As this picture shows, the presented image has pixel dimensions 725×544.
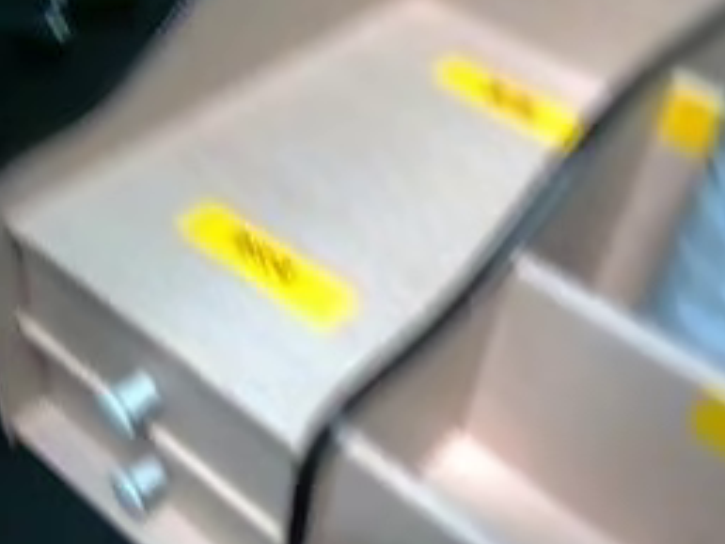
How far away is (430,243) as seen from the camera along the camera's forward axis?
0.288 meters

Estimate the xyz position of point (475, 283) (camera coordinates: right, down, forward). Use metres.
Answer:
(0.024, 0.003, 0.248)

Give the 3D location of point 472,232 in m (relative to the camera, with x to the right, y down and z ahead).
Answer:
(0.027, -0.010, 0.293)

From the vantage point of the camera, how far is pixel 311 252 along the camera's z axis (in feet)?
0.917

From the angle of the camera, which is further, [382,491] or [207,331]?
[207,331]

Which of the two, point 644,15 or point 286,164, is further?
point 644,15

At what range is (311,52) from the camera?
346 millimetres

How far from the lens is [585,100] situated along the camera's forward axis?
343mm

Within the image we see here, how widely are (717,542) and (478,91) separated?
0.493 feet

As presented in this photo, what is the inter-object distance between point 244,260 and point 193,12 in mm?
70

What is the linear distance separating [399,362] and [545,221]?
4.7 centimetres

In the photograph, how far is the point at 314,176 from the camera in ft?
0.992

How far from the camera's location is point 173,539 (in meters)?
0.300

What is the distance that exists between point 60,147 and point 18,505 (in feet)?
0.344

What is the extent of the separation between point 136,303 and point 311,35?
122 mm

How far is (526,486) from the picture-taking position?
282mm

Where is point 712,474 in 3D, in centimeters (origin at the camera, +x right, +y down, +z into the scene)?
(7.2, 4.3, 24.3)

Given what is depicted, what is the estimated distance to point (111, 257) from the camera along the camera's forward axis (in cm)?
27.0

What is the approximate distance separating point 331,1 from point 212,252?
0.107 metres

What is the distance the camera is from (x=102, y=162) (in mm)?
293

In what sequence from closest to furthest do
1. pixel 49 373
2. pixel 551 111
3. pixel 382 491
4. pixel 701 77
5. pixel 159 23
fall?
pixel 382 491 < pixel 701 77 < pixel 49 373 < pixel 551 111 < pixel 159 23

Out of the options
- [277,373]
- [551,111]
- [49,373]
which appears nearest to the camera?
[277,373]

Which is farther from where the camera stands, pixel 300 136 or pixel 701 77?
pixel 300 136
